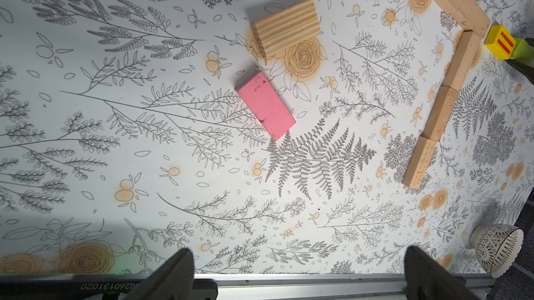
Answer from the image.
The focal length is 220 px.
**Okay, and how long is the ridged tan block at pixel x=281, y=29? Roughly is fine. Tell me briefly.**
Approximately 62 millimetres.

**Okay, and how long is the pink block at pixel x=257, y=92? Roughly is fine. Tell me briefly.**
Approximately 60 millimetres.

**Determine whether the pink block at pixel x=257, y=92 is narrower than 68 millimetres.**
Yes

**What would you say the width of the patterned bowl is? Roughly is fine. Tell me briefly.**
I'd say 107 millimetres.

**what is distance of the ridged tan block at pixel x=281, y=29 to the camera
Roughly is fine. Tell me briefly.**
It's 193 millimetres away.

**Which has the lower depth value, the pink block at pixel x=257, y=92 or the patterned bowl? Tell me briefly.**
The pink block, I think.

